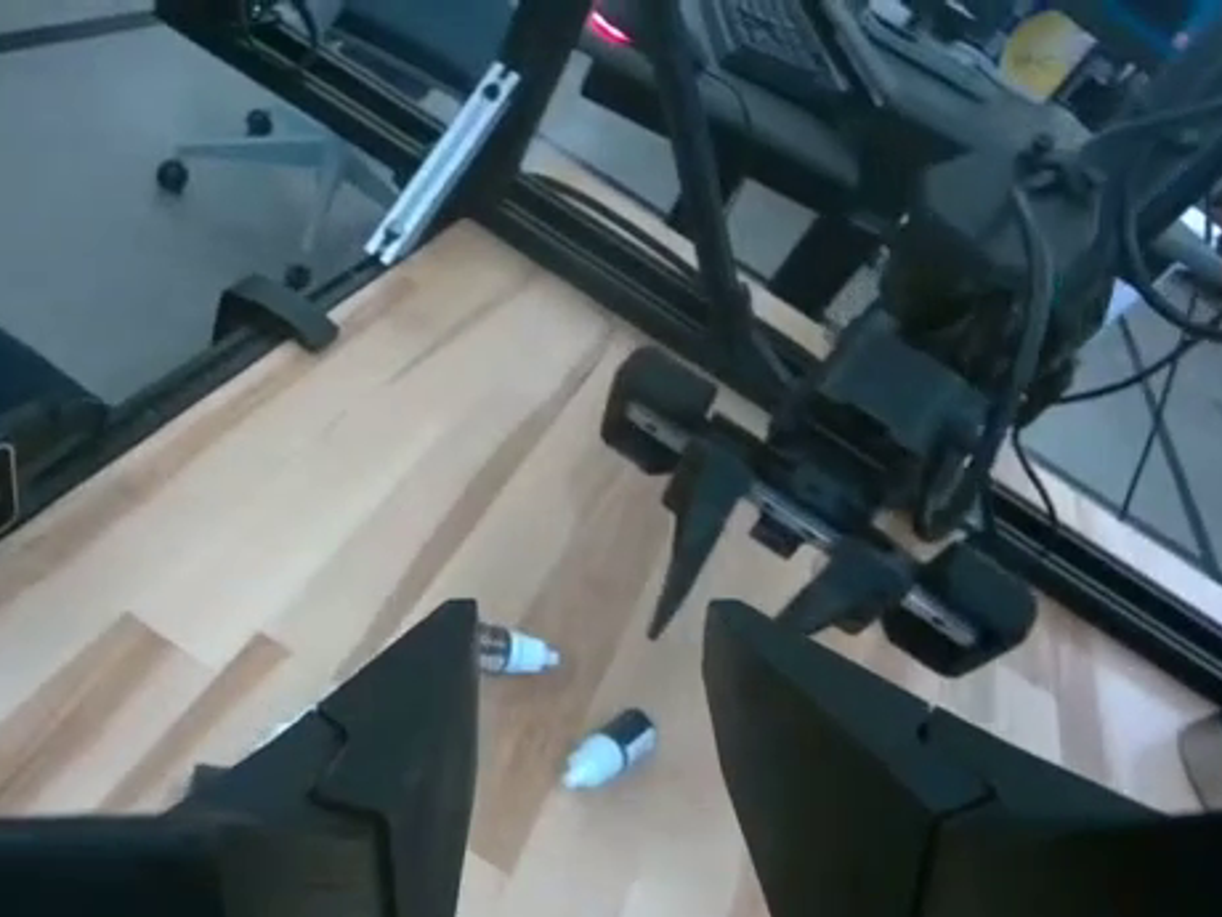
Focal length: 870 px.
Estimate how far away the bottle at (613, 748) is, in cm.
38.2
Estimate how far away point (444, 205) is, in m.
0.600
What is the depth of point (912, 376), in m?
0.308
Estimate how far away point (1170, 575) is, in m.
0.691
